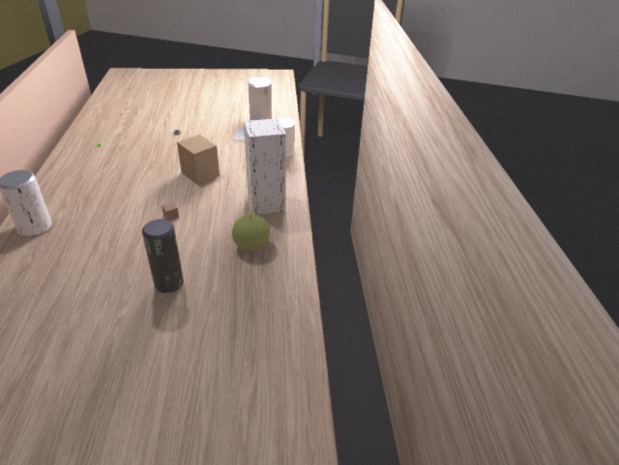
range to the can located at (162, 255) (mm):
831
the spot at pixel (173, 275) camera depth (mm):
868
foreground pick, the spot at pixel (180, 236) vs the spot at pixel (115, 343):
spot at pixel (115, 343)
